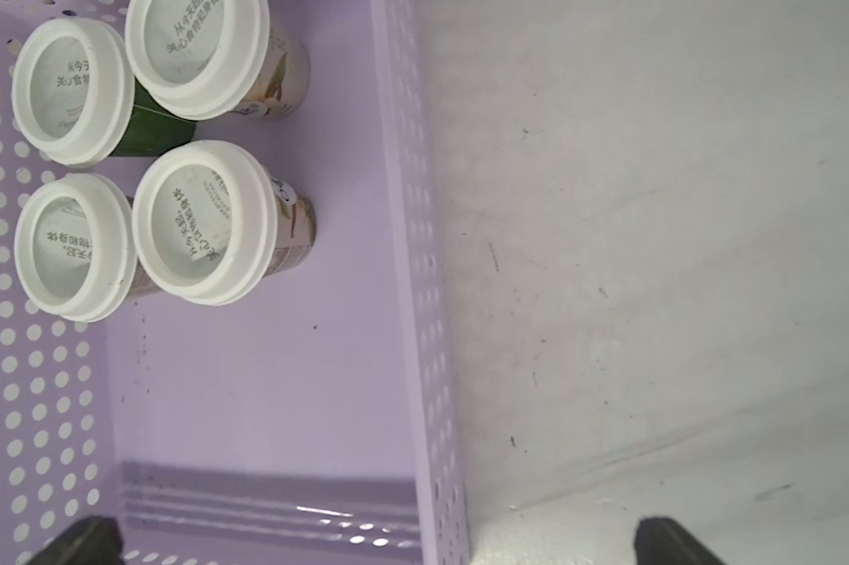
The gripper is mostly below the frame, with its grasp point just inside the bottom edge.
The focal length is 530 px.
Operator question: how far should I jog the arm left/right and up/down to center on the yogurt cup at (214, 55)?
Left 7.1 cm; up 5.2 cm.
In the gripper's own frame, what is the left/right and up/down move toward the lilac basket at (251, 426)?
Left 7.6 cm; down 14.6 cm.
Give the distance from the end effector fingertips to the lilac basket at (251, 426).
Approx. 24.1 cm.
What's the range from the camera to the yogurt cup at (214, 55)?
Approx. 22.9 cm.
